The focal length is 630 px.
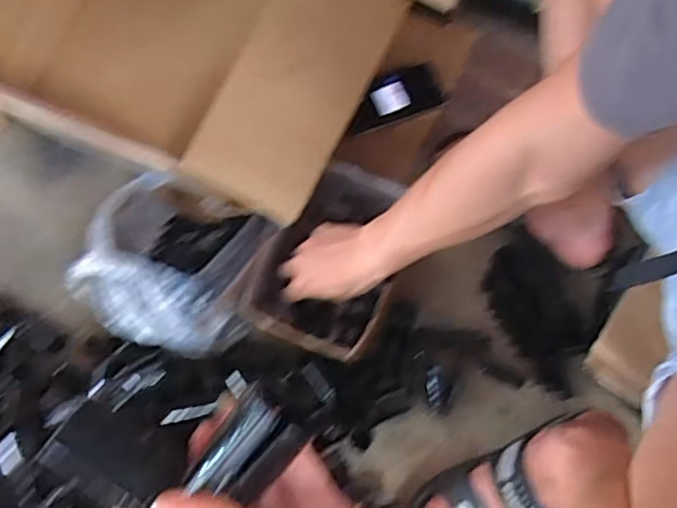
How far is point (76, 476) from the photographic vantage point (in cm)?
64.5

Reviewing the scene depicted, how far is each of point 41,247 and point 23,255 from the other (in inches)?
0.97

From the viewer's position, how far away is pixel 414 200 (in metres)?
0.576

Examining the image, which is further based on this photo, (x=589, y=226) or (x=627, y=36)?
(x=589, y=226)

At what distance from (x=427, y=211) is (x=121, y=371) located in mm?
355

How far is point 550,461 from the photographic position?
0.613 m

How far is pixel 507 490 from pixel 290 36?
530mm

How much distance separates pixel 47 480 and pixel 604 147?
601 millimetres

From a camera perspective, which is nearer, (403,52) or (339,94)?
(339,94)

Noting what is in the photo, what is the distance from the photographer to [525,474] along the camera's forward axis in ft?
2.115

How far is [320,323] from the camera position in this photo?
31.29 inches

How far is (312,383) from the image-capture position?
2.329 ft

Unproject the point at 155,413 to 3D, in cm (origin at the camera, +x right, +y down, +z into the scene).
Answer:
(-19.0, 16.5, 66.1)

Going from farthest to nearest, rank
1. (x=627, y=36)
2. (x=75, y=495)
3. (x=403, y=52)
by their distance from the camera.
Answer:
(x=403, y=52)
(x=75, y=495)
(x=627, y=36)

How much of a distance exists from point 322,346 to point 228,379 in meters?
0.107

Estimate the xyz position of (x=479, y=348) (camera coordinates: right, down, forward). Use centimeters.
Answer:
(16.8, 11.3, 75.0)

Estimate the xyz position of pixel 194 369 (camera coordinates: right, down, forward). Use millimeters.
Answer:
(-160, 128, 707)

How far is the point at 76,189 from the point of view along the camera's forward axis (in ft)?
2.773

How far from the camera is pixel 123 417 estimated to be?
25.77 inches

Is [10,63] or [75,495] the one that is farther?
[10,63]

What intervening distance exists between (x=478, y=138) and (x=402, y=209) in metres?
0.121

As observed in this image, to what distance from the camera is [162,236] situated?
0.835 meters

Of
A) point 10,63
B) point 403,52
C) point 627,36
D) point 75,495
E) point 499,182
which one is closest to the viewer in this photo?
point 627,36
